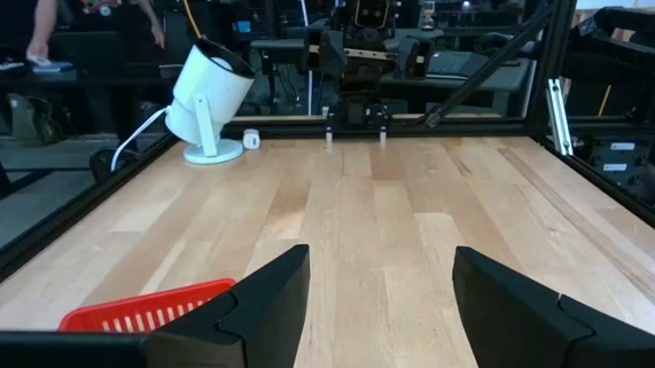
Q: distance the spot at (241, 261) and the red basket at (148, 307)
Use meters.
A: 0.132 m
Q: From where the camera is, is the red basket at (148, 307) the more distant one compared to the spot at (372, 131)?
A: No
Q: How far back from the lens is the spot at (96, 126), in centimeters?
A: 340.2 cm
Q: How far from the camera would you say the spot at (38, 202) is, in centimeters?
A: 237.6 cm
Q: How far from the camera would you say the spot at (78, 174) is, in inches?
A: 108.8 in
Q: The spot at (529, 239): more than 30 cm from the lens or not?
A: Yes
